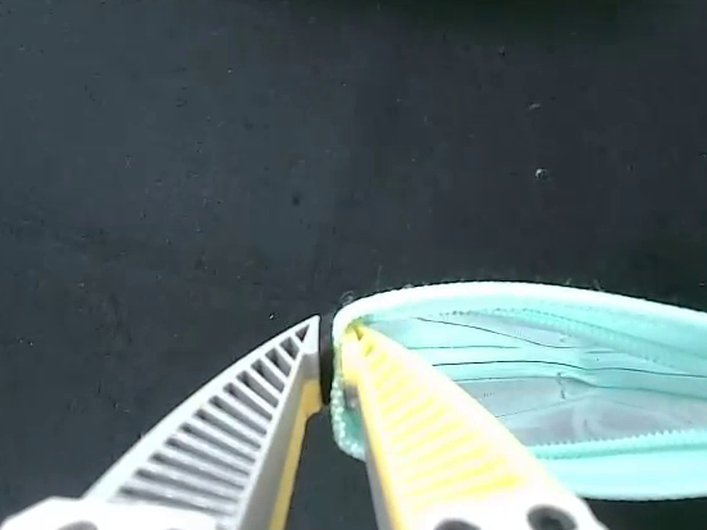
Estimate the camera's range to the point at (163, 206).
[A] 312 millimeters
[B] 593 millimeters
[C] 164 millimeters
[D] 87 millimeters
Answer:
A
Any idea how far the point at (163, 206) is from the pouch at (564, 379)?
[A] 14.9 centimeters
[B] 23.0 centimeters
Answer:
B
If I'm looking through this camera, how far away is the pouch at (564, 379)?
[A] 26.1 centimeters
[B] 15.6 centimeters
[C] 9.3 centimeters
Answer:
B
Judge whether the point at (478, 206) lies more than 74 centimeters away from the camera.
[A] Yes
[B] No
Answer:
B
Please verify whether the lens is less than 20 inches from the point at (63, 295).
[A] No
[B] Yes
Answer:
B
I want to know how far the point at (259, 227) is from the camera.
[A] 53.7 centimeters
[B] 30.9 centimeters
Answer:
B
